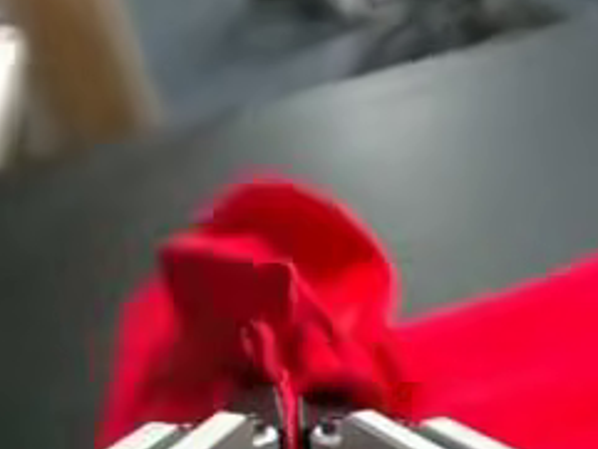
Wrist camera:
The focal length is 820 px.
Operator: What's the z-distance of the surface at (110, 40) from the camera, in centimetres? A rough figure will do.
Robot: 99 centimetres.
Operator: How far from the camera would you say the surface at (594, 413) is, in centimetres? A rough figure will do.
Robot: 29 centimetres.
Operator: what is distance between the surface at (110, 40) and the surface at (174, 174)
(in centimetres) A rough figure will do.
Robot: 52 centimetres.
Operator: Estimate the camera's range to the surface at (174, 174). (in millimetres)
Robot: 527 millimetres.
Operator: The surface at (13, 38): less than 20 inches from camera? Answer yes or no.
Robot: No.
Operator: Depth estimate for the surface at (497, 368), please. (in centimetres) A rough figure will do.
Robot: 31 centimetres.
